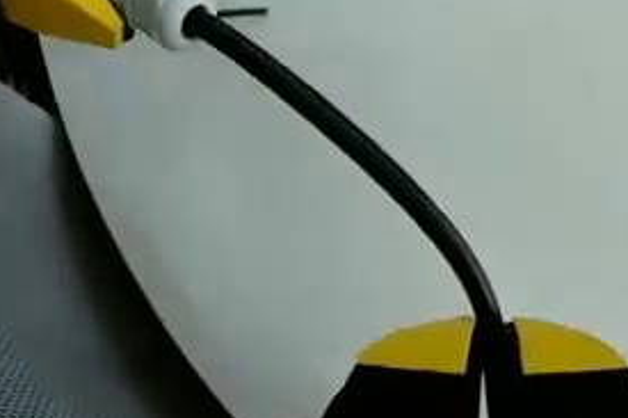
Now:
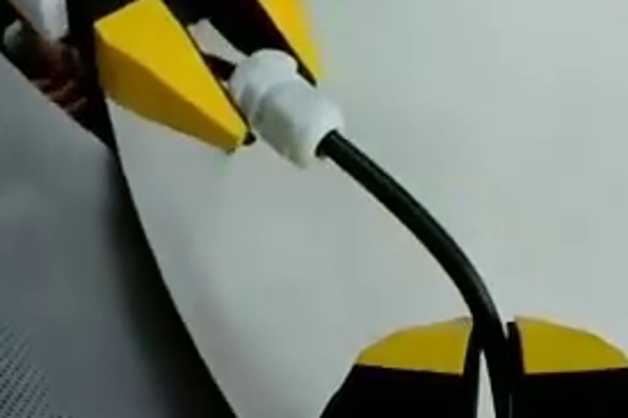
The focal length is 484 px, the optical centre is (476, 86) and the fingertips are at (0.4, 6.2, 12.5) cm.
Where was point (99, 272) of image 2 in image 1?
[54, 248]
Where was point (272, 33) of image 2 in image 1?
out of view
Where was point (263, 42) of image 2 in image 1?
out of view
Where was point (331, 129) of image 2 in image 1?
[197, 5]
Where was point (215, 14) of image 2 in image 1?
out of view
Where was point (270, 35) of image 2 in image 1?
out of view
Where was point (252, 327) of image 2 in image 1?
[214, 297]
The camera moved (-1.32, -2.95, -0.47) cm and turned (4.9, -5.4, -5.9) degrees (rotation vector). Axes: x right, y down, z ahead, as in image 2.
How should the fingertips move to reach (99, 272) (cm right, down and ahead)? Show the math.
In image 1: (54, 248)
Lens distortion: too large to triangulate
Estimated depth ≈ 21.6 cm
Right of the camera ≈ -23.6 cm
Down from the camera ≈ 11.6 cm
Offset = (right, down, depth) − fingertips = (-23.6, 11.6, 21.6) − (0.4, 6.2, 12.5) = (-24.0, 5.4, 9.1) cm
Between the fingers? no
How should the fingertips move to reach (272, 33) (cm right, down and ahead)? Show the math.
In image 1: out of view, so can't triangulate
Estimated depth ≈ 13.1 cm
Right of the camera ≈ -5.9 cm
Down from the camera ≈ -1.6 cm
Offset = (right, down, depth) − fingertips = (-5.9, -1.6, 13.1) − (0.4, 6.2, 12.5) = (-6.3, -7.8, 0.6) cm
Between the fingers? no
